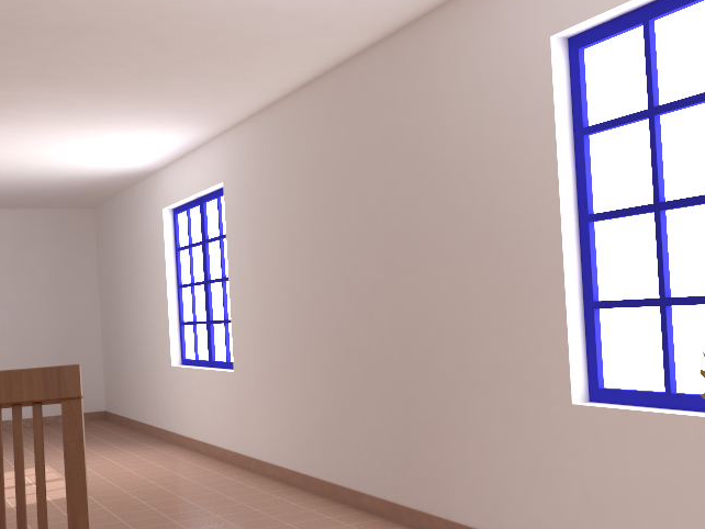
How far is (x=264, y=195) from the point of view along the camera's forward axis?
21.7 feet

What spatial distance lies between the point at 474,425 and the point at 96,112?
3.45 metres

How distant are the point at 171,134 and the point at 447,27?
10.8ft

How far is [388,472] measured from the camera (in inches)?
202

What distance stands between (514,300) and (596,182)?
0.59m

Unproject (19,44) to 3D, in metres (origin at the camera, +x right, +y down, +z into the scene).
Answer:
(-1.61, -1.06, 4.77)

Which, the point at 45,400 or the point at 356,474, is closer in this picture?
the point at 45,400

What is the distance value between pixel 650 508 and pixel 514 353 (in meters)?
0.93

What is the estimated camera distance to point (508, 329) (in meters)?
4.11

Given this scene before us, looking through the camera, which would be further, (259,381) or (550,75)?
(259,381)

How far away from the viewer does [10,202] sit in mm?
10628

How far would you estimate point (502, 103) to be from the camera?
13.5 ft

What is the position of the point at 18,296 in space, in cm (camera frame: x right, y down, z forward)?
(-382, 37, 1118)

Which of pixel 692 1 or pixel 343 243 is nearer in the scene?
pixel 692 1

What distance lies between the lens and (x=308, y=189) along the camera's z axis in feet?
19.6

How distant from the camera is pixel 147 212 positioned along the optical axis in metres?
9.41

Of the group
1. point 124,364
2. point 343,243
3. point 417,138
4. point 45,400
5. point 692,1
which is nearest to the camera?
point 45,400

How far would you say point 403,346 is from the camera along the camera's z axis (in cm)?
494

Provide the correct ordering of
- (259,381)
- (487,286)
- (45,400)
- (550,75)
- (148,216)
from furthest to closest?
(148,216)
(259,381)
(487,286)
(550,75)
(45,400)

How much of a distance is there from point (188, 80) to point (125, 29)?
3.48 feet

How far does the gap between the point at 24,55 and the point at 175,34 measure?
0.83m

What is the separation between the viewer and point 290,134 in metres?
6.18

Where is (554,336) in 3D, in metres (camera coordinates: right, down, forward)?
(0.80, 0.29, 3.84)
